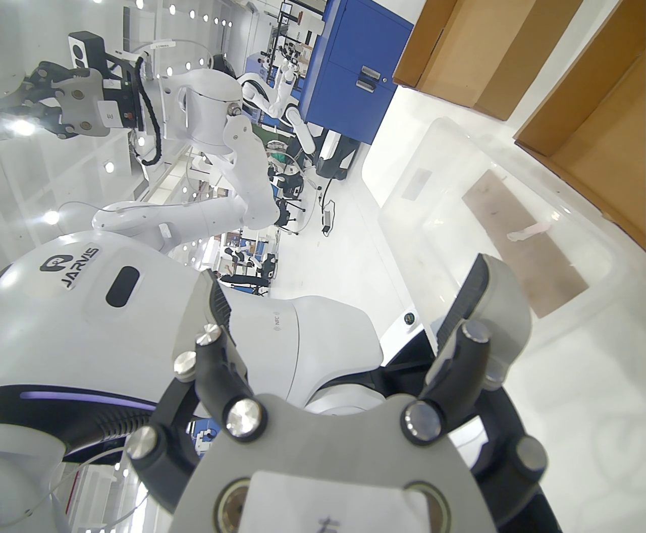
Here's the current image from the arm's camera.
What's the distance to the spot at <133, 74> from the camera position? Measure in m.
0.255

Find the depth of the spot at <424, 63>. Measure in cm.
54.1

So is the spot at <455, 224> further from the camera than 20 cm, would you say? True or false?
true

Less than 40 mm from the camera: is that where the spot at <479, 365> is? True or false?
false

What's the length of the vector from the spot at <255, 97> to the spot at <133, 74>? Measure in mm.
1768

